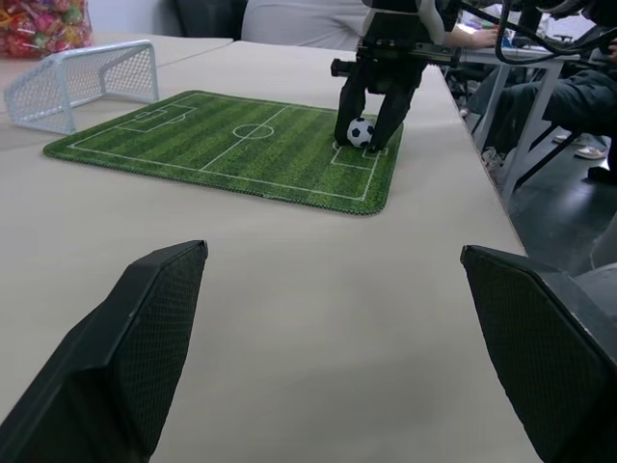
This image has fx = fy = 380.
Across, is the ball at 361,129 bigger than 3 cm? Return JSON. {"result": false}
